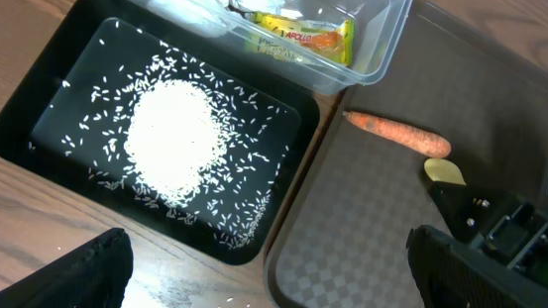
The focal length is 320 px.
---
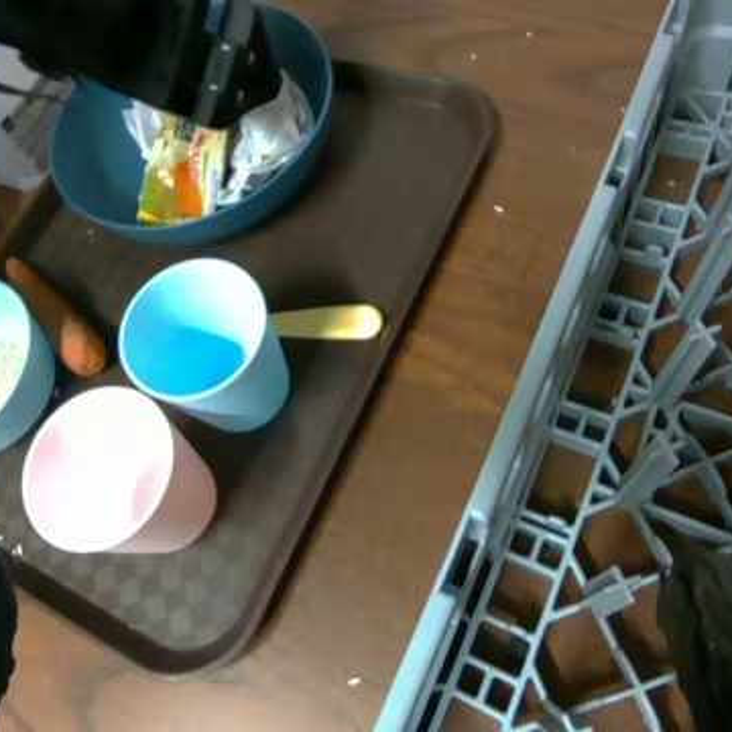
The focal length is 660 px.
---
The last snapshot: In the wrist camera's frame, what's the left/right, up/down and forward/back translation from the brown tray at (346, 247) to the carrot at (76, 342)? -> 170 mm left, then 62 mm down, then 16 mm back
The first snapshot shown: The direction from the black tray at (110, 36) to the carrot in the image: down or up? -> down
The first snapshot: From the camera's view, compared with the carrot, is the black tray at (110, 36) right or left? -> left
